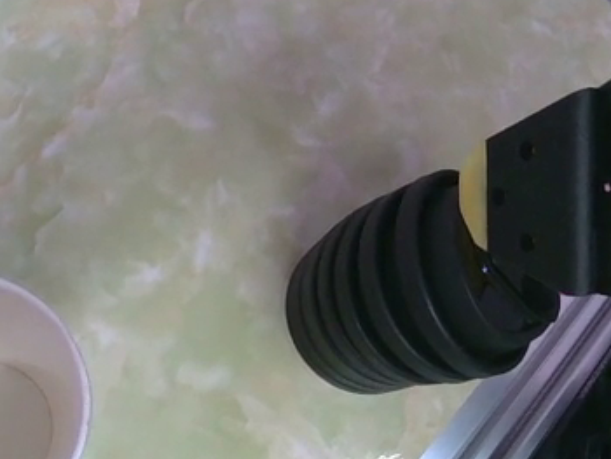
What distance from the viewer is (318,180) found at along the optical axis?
390 mm

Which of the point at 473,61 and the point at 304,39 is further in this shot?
the point at 473,61

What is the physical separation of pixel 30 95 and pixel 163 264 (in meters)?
0.11

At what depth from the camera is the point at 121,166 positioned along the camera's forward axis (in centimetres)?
35.8

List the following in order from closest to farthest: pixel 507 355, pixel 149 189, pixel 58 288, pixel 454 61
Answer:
pixel 507 355, pixel 58 288, pixel 149 189, pixel 454 61

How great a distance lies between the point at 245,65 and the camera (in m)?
0.40

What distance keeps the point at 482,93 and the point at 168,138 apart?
208 millimetres

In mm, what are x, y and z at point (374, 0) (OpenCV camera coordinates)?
(45, -147, 444)

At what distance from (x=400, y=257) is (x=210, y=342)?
0.12 m

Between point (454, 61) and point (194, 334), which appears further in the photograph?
point (454, 61)

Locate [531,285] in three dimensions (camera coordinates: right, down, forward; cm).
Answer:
(9.2, 2.3, 27.3)

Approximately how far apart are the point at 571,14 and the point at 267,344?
0.34m

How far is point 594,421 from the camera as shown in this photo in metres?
0.39

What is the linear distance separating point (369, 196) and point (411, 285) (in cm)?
14.0

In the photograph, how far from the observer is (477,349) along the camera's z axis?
0.26 meters

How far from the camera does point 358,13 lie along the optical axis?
17.20 inches

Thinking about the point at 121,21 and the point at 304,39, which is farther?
the point at 304,39

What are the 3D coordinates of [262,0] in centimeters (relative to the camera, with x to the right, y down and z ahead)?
(-2.5, -13.7, 41.7)

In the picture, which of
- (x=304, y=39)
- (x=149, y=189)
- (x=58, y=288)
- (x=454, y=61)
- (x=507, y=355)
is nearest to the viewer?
(x=507, y=355)

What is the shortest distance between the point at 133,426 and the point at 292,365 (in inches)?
3.25

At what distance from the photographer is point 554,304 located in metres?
0.28

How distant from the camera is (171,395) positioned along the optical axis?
0.33 metres

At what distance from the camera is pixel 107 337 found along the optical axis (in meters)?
0.33
